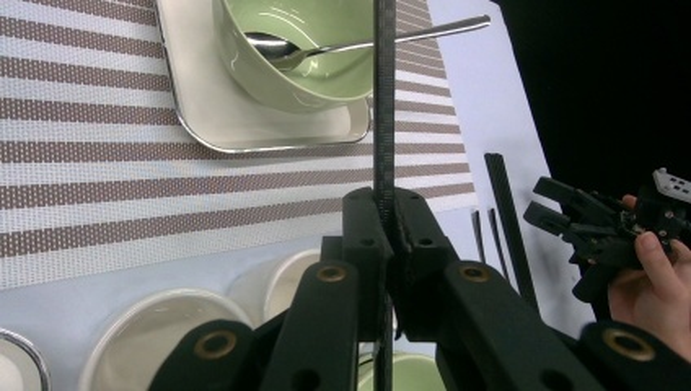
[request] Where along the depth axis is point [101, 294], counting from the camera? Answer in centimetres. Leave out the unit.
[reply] 18.0
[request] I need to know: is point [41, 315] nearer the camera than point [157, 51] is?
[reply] Yes
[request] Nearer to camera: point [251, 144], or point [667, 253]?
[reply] point [251, 144]
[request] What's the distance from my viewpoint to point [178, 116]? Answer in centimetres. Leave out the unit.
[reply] 20.4
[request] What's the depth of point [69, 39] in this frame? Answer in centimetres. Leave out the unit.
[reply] 19.7
